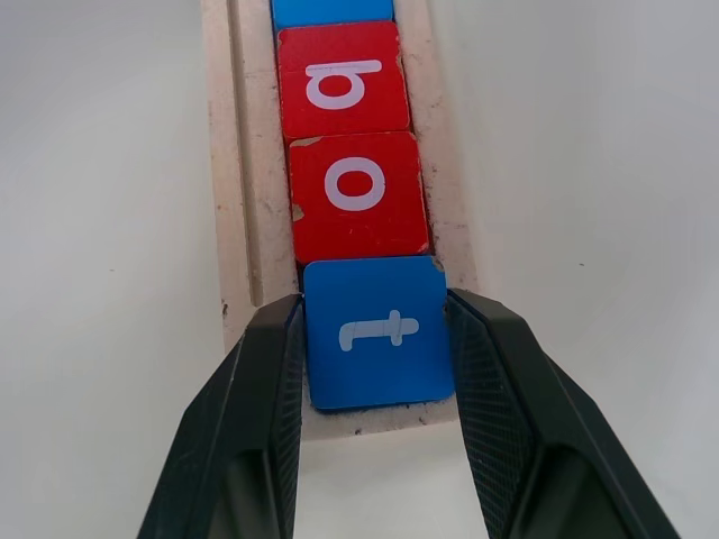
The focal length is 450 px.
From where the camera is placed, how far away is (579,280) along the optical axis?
0.118 meters

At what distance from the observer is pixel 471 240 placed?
0.383 ft

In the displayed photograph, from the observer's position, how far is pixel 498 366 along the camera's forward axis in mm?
68

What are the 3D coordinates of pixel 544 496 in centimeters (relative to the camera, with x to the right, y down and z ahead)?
(2.6, 3.1, 6.0)

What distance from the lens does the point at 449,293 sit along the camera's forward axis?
3.70 inches

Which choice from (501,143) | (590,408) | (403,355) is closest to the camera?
(590,408)

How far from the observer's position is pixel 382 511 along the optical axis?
0.330ft

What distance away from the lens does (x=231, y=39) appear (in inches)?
4.31

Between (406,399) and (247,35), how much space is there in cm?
9.5

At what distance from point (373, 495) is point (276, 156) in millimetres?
83

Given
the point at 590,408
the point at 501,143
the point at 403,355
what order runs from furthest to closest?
the point at 501,143, the point at 403,355, the point at 590,408

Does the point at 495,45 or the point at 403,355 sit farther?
the point at 495,45

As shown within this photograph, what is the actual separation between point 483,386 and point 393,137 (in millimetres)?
60

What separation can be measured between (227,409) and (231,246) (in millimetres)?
48

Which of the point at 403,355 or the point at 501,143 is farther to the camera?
the point at 501,143

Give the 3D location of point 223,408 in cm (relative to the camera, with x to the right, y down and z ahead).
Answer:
(-1.9, 2.0, 6.3)

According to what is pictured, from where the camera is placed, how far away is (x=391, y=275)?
9.6 centimetres

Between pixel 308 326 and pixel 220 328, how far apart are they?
0.031 m

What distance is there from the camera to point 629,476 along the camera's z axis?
0.057 m

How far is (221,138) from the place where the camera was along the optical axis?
10.7 cm

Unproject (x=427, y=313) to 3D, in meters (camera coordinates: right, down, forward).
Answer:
(0.015, 0.009, 0.093)

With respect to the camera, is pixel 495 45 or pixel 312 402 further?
pixel 495 45

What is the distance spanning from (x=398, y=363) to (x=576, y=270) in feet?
0.197
